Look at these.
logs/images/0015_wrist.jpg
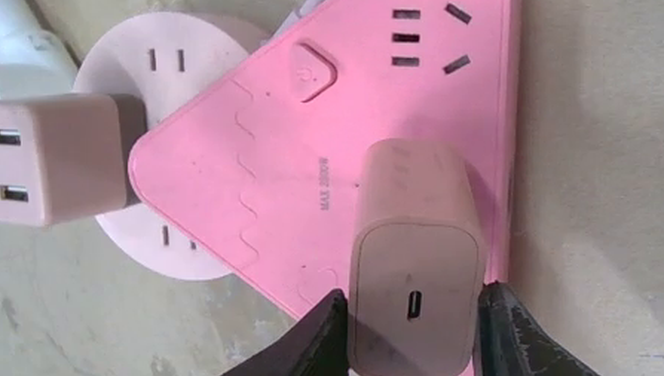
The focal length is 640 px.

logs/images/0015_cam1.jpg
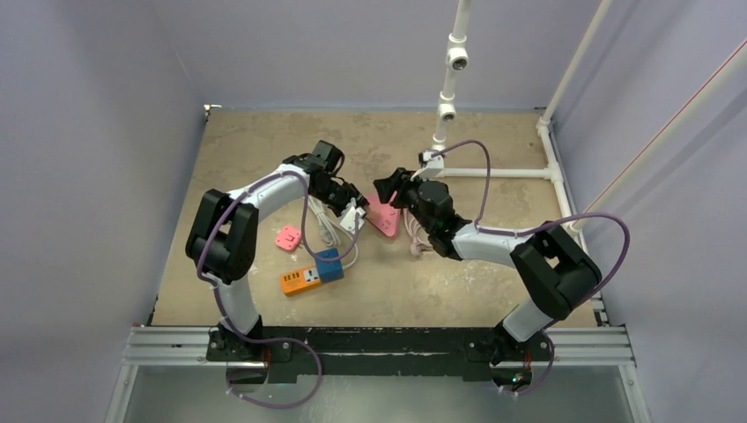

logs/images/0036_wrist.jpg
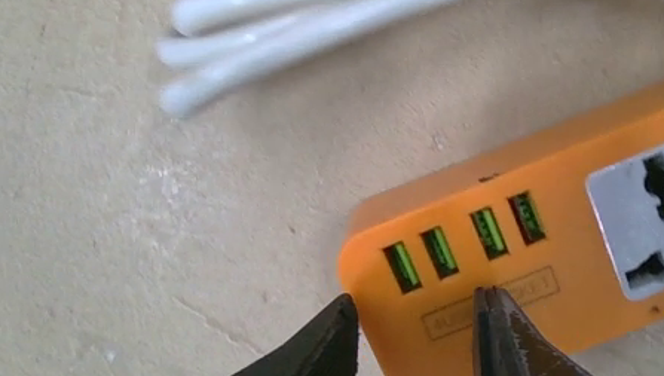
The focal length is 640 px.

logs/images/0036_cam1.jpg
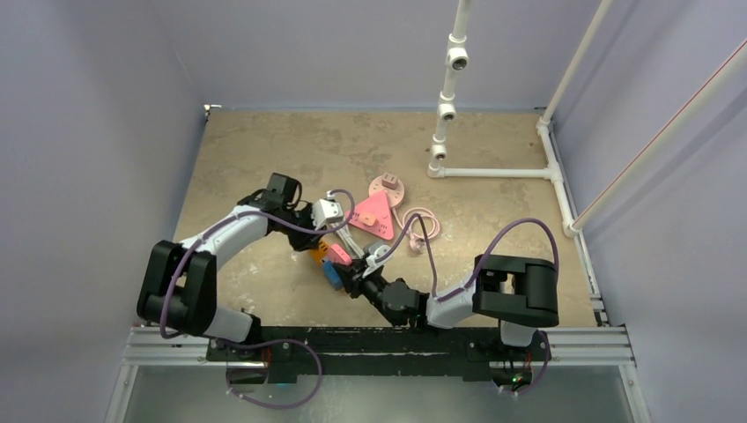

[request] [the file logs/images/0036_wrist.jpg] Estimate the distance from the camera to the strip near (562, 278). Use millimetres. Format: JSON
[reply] {"value_mm": 142}
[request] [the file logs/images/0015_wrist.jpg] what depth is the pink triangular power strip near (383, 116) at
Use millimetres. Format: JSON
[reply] {"value_mm": 176}
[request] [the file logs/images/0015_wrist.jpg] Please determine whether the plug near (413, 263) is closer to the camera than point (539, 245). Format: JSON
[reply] {"value": true}
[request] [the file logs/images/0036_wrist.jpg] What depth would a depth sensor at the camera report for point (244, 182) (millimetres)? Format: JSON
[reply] {"value_mm": 181}
